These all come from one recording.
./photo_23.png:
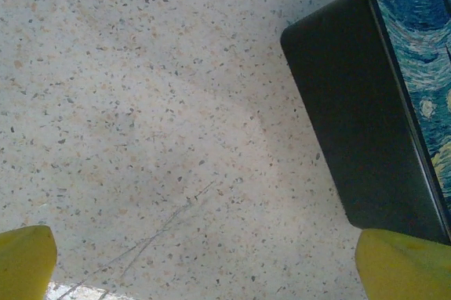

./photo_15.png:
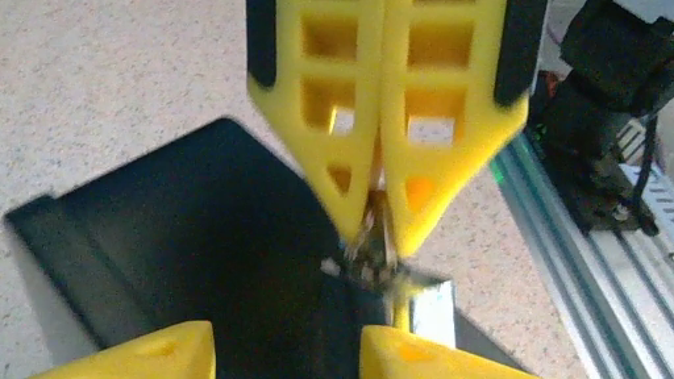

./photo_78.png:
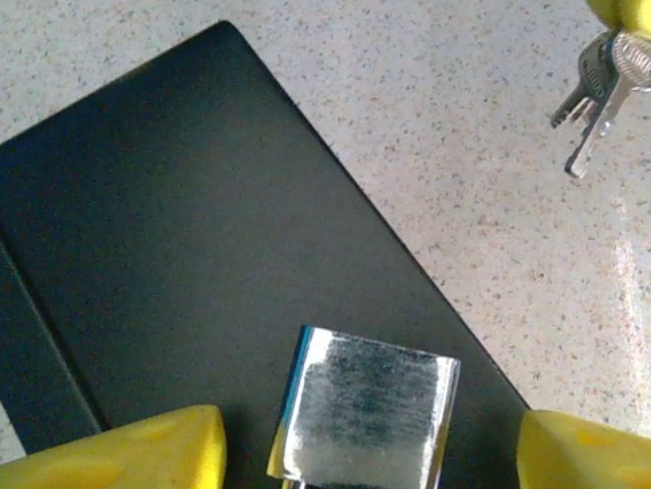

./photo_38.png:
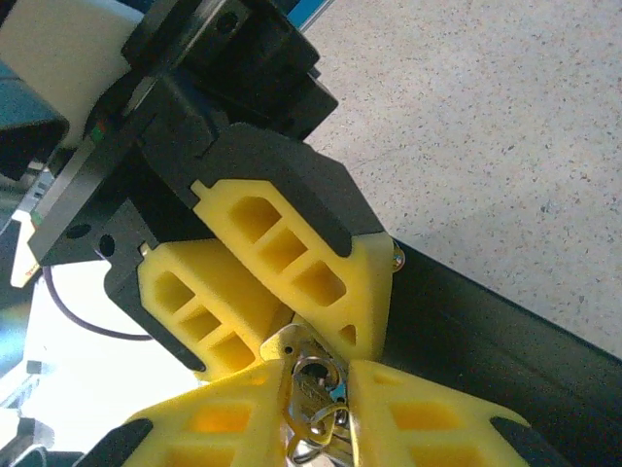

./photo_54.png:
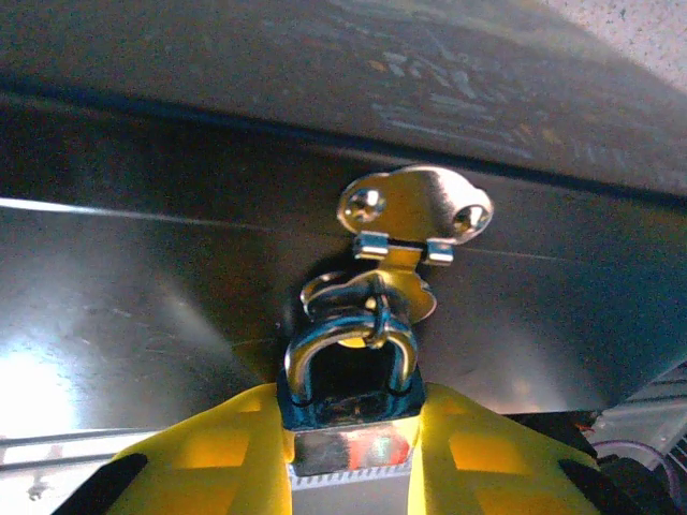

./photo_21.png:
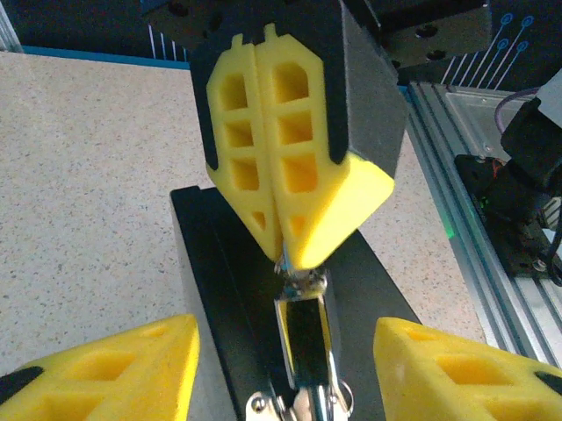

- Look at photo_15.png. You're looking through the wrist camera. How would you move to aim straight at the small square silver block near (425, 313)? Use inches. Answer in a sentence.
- Shift it 1.1 inches to the right and 0.1 inches up.
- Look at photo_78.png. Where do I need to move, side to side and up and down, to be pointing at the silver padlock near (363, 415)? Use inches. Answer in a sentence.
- You'd go 0.0 inches to the left and 0.4 inches up.
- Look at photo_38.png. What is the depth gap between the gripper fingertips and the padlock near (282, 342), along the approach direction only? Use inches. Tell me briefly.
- Something like 0.3 inches.
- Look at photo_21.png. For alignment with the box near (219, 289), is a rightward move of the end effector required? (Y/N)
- N.
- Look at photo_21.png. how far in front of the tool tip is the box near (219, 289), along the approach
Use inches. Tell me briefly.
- Something like 1.6 inches.
